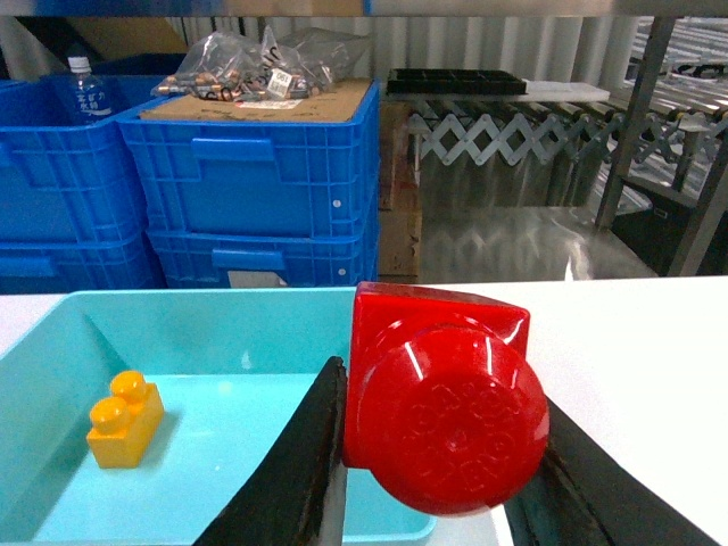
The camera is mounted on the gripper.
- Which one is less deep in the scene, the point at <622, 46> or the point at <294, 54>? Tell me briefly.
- The point at <294, 54>, it seems.
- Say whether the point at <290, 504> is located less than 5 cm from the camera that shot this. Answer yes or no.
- no
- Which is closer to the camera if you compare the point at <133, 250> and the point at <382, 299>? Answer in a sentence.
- The point at <382, 299> is in front.
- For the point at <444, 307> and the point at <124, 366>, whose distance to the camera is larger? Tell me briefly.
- The point at <124, 366>, by depth.
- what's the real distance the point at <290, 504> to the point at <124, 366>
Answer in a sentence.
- It comes to 46.1 cm.
